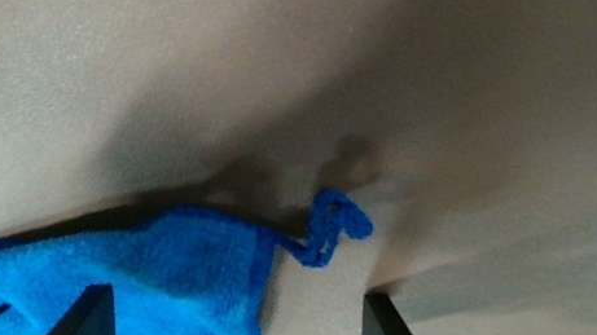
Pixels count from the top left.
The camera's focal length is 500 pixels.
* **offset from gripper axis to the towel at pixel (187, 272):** 14 millimetres left, 20 millimetres up
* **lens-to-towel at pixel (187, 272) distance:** 140 millimetres
